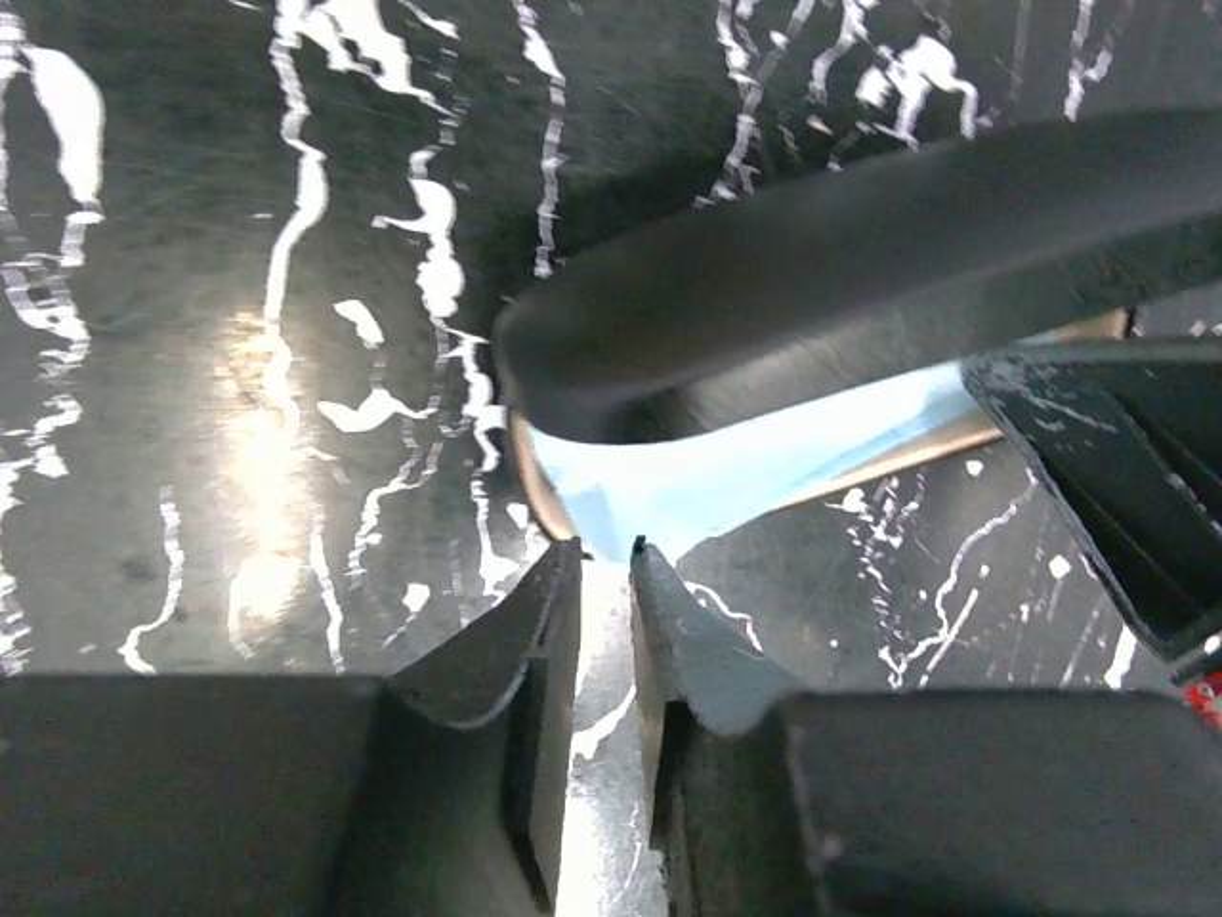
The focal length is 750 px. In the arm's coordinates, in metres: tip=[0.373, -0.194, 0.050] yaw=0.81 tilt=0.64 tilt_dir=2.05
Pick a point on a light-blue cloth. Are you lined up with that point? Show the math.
Light-blue cloth: at (680, 491)
Where the gripper would land if it went straight down: (586, 532)
Error right in the picture: about 0.019 m
Error up in the picture: about 0.010 m
Picture right, in the arm's axes = (cos(yaw), sin(yaw)) = (cos(0.81), sin(0.81)) = (0.689, 0.724)
Picture up, in the arm's axes = (-sin(yaw), cos(yaw)) = (-0.724, 0.689)
Move = error right * picture right + error up * picture up = 0.019 * (0.689, 0.724) + 0.010 * (-0.724, 0.689) = (0.006, 0.021) m
Target = tip + move = (0.373, -0.194) + (0.006, 0.021) = (0.379, -0.173) m
Length of the move = sqrt(0.006^2 + 0.021^2) = 0.022 m
Lined up (within 0.02 m)? 0.022 >= 0.02, so no
